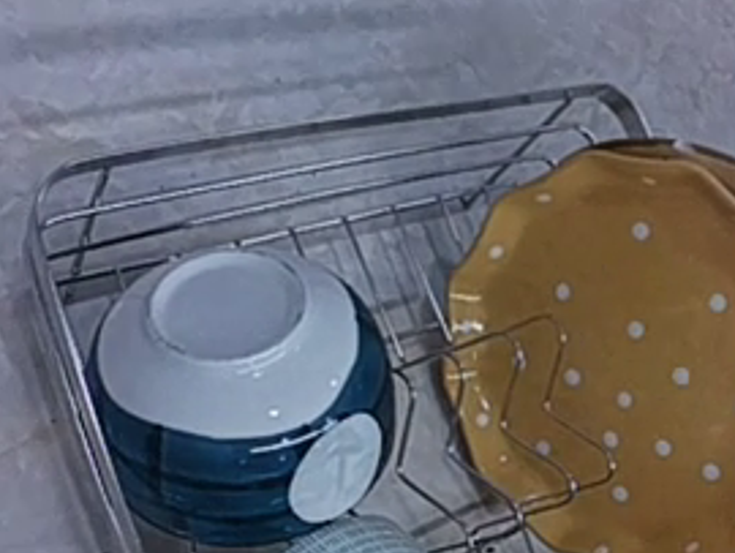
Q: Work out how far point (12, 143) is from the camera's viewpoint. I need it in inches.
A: 16.4
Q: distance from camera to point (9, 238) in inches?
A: 15.9
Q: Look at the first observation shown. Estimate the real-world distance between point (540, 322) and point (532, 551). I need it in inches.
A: 4.5
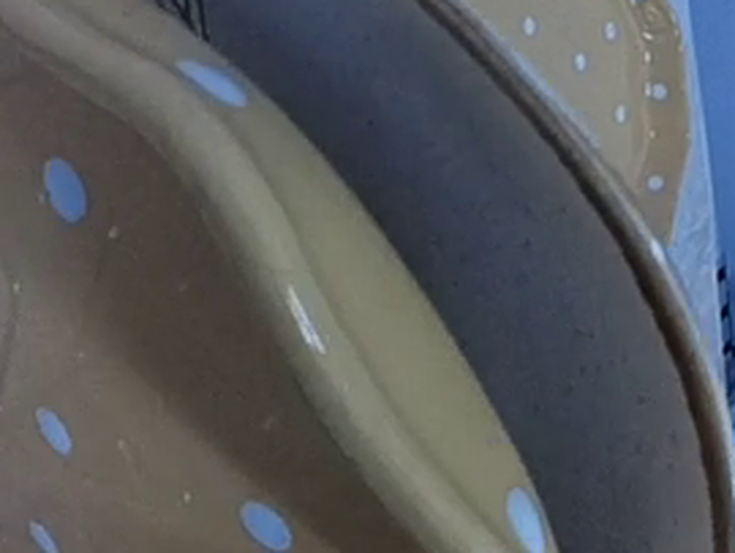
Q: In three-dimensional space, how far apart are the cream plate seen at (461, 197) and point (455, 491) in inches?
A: 1.3
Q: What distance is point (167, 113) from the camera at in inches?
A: 2.9
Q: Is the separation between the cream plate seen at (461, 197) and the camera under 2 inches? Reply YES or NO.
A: NO
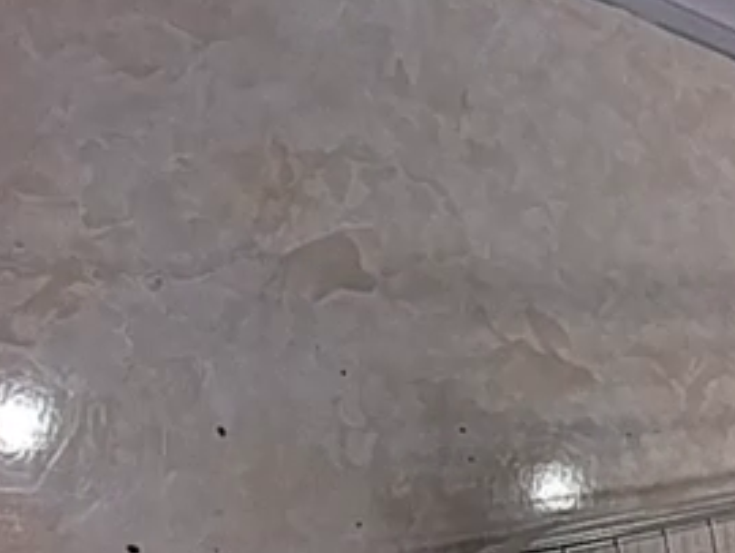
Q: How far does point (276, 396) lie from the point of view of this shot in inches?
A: 15.6
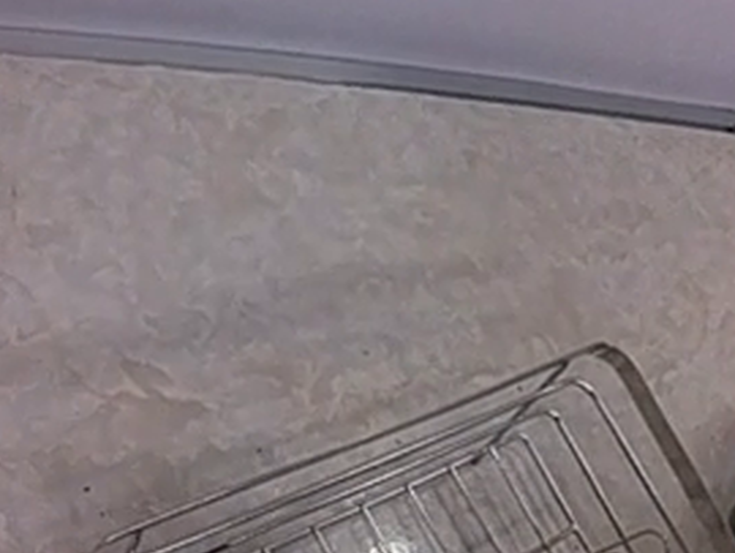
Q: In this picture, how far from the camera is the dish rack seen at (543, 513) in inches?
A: 21.6
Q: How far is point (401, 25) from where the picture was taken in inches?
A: 26.3
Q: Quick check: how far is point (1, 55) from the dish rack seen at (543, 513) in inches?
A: 16.2
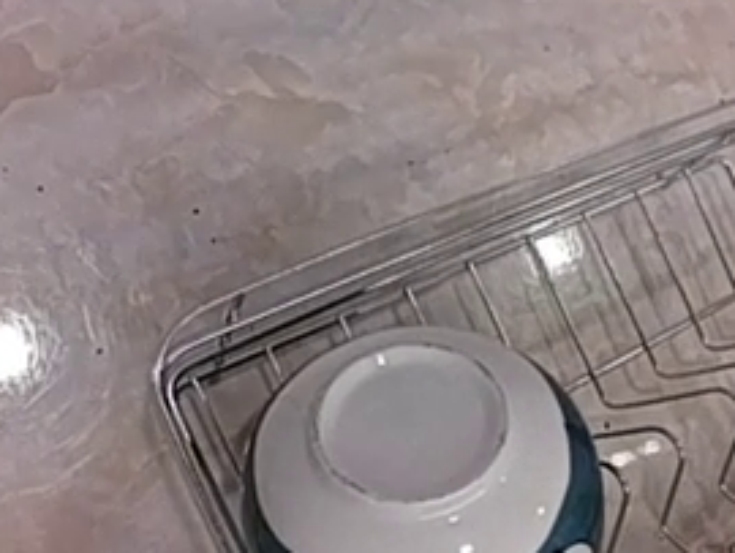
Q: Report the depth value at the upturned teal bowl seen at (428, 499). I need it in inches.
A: 9.7
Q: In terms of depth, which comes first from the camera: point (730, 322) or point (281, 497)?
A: point (281, 497)
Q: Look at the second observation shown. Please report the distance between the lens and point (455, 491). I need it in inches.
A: 3.0
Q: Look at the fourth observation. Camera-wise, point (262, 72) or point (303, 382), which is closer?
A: point (303, 382)
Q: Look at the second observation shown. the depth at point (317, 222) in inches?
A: 3.0
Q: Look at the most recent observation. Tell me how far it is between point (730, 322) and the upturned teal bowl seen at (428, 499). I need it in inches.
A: 10.3
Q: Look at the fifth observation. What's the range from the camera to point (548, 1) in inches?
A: 17.4
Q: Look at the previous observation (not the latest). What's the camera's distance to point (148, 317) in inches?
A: 19.4
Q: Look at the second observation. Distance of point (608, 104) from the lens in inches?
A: 16.0
